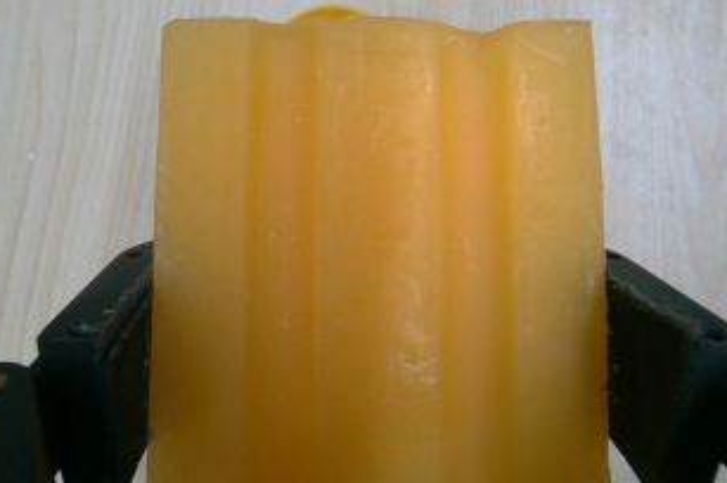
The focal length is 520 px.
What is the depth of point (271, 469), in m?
0.073
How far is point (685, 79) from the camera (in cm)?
20.4
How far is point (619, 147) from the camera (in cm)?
20.6
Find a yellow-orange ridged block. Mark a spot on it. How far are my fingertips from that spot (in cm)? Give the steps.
Where the fingertips would meet: at (363, 271), depth ≈ 11.4 cm
Yellow-orange ridged block: at (380, 299), depth ≈ 7.1 cm
Ahead = object depth - fingertip depth = 7.1 - 11.4 = -4.3 cm
Right of the fingertips ≈ -0.1 cm
Down from the fingertips ≈ 0.1 cm
Total distance = √(ahead² + right² + down²) = √((-4.3)² + (-0.1)² + 0.1²) = 4.3 cm
